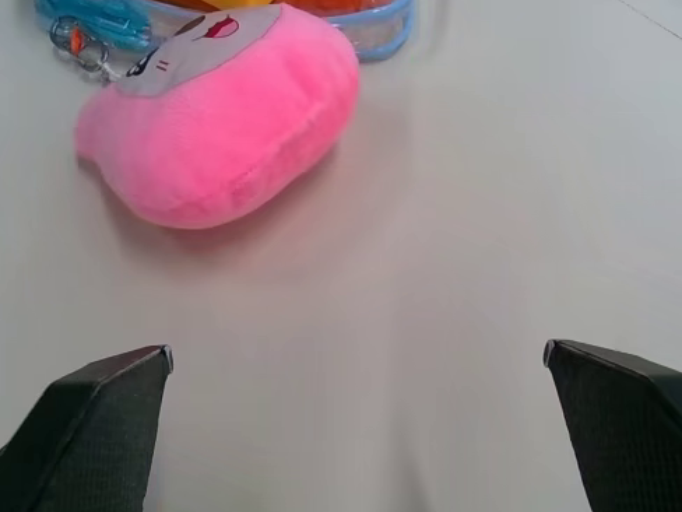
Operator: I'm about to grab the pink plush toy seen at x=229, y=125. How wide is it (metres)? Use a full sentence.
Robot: To grasp the pink plush toy seen at x=229, y=125, the gripper must open about 0.062 m.
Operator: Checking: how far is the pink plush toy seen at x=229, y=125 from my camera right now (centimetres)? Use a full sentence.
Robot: Measured from the camera, the pink plush toy seen at x=229, y=125 is 16.9 cm away.
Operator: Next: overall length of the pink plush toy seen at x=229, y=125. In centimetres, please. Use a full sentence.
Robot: The estimate for the length of the pink plush toy seen at x=229, y=125 is 9.7 cm.
